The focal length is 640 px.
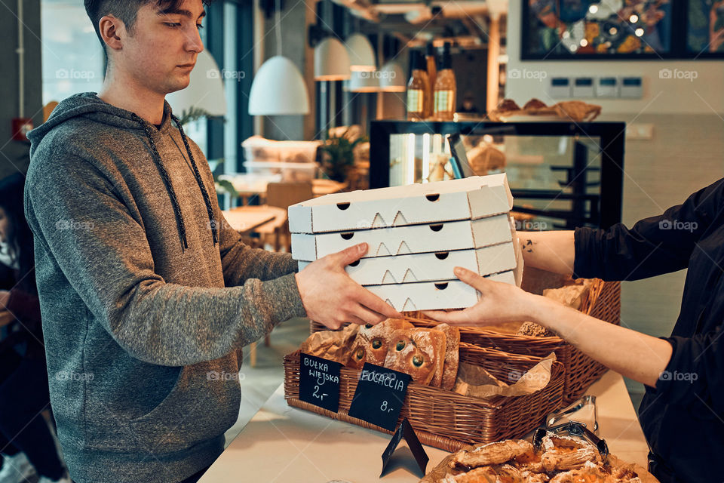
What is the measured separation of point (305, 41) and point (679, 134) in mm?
7663

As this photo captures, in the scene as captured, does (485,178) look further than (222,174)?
No

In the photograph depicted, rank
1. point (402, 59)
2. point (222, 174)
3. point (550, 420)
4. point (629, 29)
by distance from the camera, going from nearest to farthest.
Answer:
point (550, 420) < point (629, 29) < point (222, 174) < point (402, 59)

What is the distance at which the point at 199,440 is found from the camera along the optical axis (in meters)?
1.37

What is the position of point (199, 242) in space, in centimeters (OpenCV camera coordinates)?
(-35, 0, 139)

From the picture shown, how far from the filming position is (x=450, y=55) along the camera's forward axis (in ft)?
8.36

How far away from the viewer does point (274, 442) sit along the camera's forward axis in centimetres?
144

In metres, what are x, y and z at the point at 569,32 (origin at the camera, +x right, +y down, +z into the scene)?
(1.10, -1.11, 3.41)

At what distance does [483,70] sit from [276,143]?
27.4ft

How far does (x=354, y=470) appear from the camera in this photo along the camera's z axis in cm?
132

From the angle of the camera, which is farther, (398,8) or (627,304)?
(398,8)

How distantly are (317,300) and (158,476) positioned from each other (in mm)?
537

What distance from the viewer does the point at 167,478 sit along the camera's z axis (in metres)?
1.35

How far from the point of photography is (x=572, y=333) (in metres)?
1.18

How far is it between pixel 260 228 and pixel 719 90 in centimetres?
359

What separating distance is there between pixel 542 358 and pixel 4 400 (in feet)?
7.18

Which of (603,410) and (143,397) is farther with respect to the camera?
(603,410)

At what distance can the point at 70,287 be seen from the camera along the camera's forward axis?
124 cm

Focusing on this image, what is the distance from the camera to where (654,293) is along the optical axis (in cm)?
343

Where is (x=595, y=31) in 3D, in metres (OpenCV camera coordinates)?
(1.23, -1.11, 3.40)

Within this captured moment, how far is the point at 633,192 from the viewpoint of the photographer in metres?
3.50

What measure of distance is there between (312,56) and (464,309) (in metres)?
9.95

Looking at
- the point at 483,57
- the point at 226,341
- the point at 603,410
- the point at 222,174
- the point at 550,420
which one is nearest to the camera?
the point at 226,341
